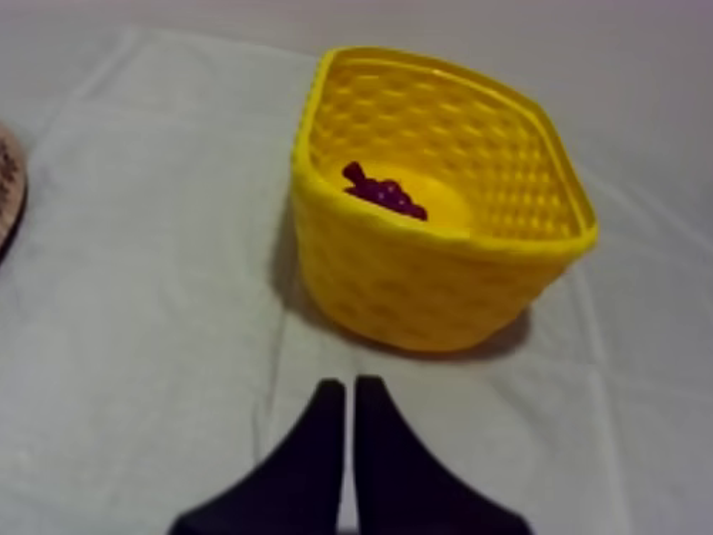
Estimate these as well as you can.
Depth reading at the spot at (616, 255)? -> I'd say 0.46 m.
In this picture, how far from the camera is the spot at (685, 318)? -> Depth: 0.42 m.
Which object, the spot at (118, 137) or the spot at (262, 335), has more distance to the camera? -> Farther: the spot at (118, 137)
